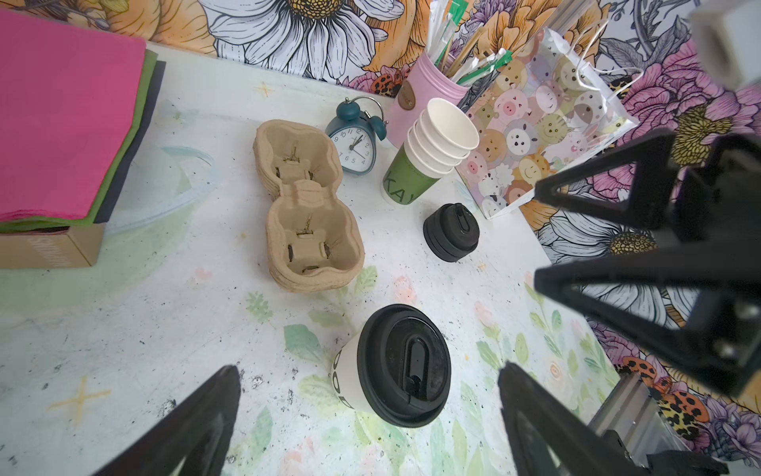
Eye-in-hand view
1. Would a line sliding down from the top of the photo reach the brown cardboard cup carrier at pixel (315, 250) before the alarm clock at pixel (352, 129)?
no
2. Scanning the photo bottom row first and moving up, which gets encountered earlier, the brown cardboard cup carrier at pixel (315, 250) or the coffee cup at pixel (392, 367)?
the coffee cup
3. Seen from the wrist camera, if the brown cardboard cup carrier at pixel (315, 250) were carried over to a box held by the gripper, which way would the brown cardboard cup carrier at pixel (315, 250) move, left or right?
right
4. If the camera were focused on the coffee cup at pixel (392, 367), would switching to the alarm clock at pixel (352, 129) mean focusing farther away?
yes
